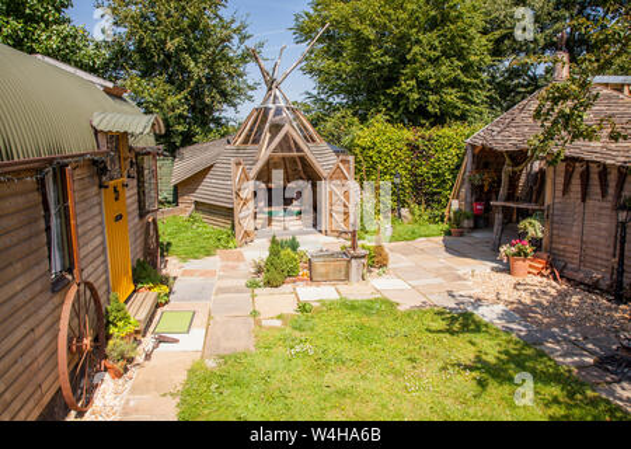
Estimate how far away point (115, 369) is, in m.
6.434
